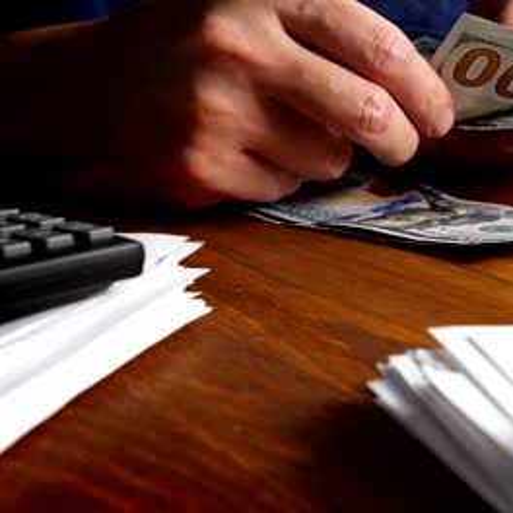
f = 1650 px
**what depth is the banknote on desk at pixel [412, 216] at
A rough figure will do.**
63 centimetres

**At what distance from the camera does the surface at [475, 32] appear? A rough figure will do.**
64 centimetres

**depth of the calculator button at pixel [45, 238]
A rough figure will do.**
48 centimetres

**What distance is the surface at [160, 113] from the camera at? A rough figure will do.**
64 centimetres

**Report the depth value at the surface at [206, 109]. A rough figure will do.**
63 centimetres

**For this image, is the surface at [319, 418] less than 27 centimetres away from the camera? Return a boolean.**
False

